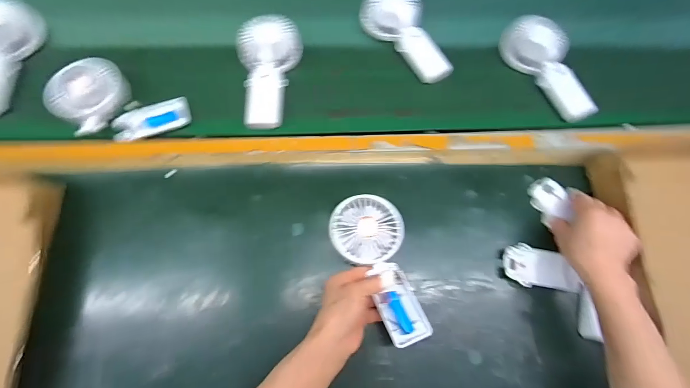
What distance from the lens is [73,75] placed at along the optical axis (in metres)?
0.473

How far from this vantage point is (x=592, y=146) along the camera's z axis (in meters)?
0.491

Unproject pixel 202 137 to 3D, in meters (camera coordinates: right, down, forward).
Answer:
(-0.214, -0.085, 0.495)

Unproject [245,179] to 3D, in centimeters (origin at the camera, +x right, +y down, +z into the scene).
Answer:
(-13.7, -2.1, 45.7)

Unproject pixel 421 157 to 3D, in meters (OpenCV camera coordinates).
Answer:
(0.112, -0.053, 0.485)

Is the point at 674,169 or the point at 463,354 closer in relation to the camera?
the point at 463,354

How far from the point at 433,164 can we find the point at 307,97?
0.296 metres

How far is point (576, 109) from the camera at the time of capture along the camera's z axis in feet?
1.720

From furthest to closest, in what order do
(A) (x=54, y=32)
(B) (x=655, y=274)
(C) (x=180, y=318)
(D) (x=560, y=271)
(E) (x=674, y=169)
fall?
(B) (x=655, y=274) > (E) (x=674, y=169) > (A) (x=54, y=32) > (D) (x=560, y=271) > (C) (x=180, y=318)

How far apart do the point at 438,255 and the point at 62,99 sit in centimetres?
55.5

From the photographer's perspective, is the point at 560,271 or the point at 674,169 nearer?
the point at 560,271

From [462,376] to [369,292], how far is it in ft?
0.546

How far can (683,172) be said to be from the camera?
2.120ft

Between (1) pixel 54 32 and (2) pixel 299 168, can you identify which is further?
(1) pixel 54 32

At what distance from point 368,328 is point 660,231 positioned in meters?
0.716

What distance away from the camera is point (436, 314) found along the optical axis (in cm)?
42.5

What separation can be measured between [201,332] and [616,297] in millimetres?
475

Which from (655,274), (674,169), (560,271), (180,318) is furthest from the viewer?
(655,274)

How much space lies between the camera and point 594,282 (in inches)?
14.88

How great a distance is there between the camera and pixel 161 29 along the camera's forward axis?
0.722m

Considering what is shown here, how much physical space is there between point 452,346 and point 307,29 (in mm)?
811

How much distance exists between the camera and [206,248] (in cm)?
43.4

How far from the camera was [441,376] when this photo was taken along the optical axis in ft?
1.315
